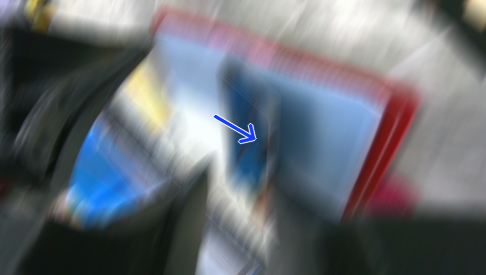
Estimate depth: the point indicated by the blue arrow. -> 13.9 cm
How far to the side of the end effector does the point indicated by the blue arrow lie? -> right 0.9 cm
